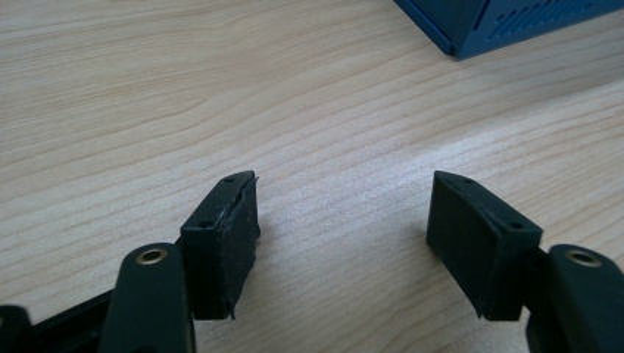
From where this photo was taken, how far away is the spot at pixel [456, 300]? Use inches. No need to be exact.
Roughly 4 inches from the viewpoint.
camera distance: the spot at pixel [158, 184] less than the spot at pixel [437, 316]?
nope
How far is the spot at pixel [158, 184] away from the spot at pixel [280, 72]? Use inches. No need to be exact.
roughly 3 inches
Where along the depth axis is the spot at pixel [72, 147], counting from the camera? Use inches. No need to be exact.
About 5 inches from the camera.
I'd like the distance from the camera to the spot at pixel [280, 72]. Use inches. No need to be exact.
I'd estimate 6 inches.
